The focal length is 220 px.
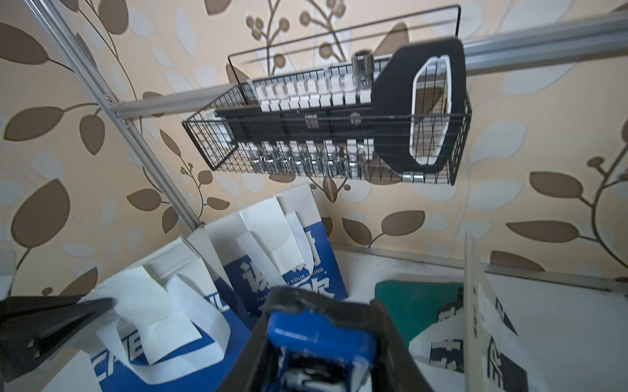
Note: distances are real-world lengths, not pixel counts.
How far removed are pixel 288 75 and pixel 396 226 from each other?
0.392 m

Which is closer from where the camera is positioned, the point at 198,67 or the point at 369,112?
the point at 369,112

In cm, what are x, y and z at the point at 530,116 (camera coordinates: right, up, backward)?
(32.0, 10.7, -33.3)

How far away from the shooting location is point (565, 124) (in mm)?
325

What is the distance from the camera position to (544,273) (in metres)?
0.457

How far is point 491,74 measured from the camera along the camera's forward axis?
32.1 cm

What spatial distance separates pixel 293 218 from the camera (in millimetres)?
410

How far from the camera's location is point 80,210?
1.947 feet

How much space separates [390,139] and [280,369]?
23.6 centimetres

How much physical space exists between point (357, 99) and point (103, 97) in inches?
29.38

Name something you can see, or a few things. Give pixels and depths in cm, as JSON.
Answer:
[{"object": "blue stapler", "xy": [319, 332], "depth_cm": 6.2}]

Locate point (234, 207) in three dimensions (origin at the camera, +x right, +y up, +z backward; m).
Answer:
(-0.281, -0.048, -0.728)

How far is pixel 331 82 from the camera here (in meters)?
0.239

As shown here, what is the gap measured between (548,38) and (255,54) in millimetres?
428

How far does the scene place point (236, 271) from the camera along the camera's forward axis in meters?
0.420

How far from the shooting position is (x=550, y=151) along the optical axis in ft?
1.148

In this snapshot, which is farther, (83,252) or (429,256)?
(83,252)

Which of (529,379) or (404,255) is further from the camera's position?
(404,255)
